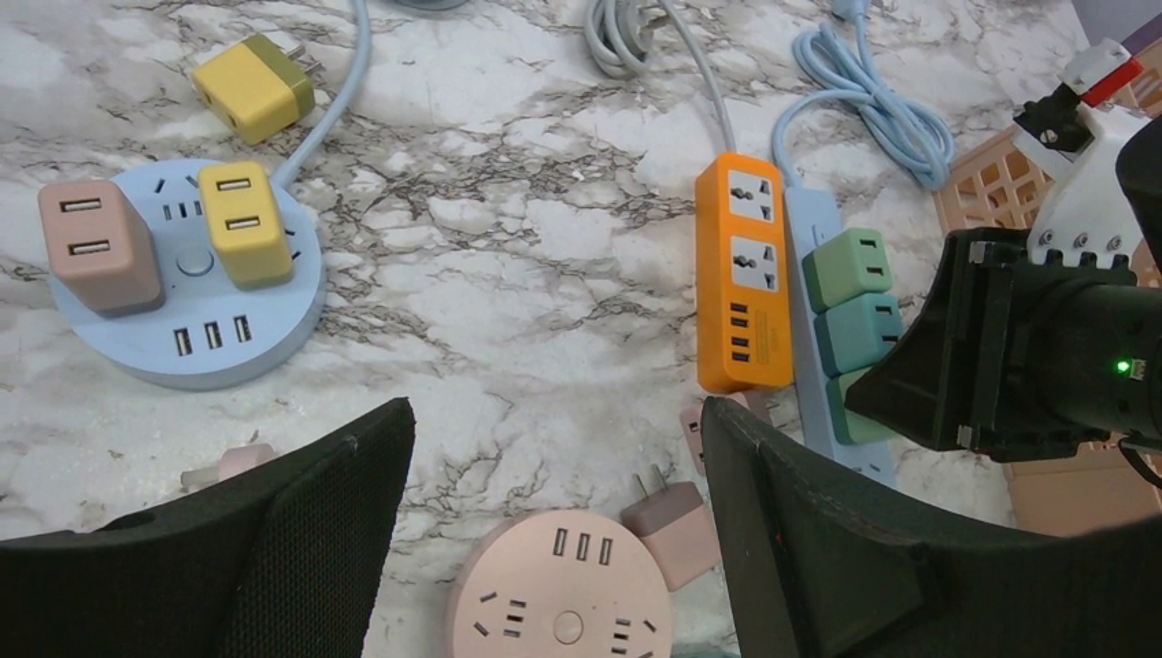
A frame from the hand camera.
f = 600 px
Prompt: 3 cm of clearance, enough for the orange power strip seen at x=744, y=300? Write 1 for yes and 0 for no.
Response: 0

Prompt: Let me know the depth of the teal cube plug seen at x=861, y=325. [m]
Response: 0.34 m.

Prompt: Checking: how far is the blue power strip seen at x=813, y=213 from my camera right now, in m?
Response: 0.41 m.

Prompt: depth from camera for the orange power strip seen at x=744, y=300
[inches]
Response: 14 in.

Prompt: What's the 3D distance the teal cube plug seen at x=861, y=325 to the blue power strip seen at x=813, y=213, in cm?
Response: 10 cm.

